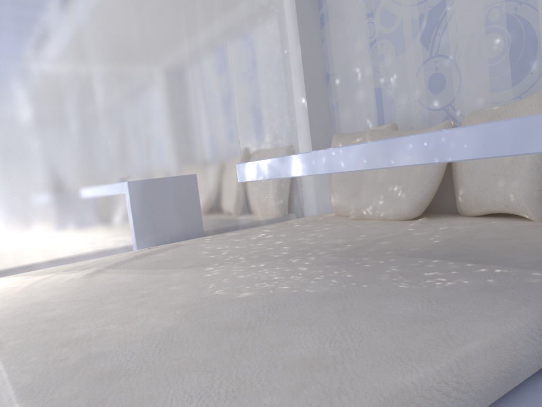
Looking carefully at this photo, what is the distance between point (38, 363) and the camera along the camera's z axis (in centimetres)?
89

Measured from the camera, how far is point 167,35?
2621mm

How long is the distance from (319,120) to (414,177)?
1.11 meters

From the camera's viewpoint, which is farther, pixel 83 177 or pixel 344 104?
pixel 344 104

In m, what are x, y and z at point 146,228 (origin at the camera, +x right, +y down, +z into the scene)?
(-0.66, 0.13, 2.51)

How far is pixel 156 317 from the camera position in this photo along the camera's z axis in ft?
3.53

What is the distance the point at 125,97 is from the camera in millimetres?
2469

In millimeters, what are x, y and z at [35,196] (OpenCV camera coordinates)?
(-1113, -31, 2215)

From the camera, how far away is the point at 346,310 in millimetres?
974

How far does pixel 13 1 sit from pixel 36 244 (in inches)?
44.9

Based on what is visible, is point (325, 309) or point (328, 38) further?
point (328, 38)

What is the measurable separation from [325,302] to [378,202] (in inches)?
55.0

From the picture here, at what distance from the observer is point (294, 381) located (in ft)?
2.23

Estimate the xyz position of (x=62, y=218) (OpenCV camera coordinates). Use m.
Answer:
(-1.02, 0.07, 2.29)

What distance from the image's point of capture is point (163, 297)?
1.28 m

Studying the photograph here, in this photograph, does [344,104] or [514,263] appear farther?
[344,104]

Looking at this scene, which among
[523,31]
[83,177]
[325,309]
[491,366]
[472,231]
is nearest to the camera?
[491,366]

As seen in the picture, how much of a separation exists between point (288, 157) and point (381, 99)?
1.69 meters

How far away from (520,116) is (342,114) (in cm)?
138

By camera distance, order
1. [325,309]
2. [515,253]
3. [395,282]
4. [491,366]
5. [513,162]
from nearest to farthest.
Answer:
[491,366], [325,309], [395,282], [515,253], [513,162]

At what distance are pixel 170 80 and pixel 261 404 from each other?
7.52ft

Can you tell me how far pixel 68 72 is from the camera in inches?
91.5

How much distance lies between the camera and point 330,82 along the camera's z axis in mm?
3183
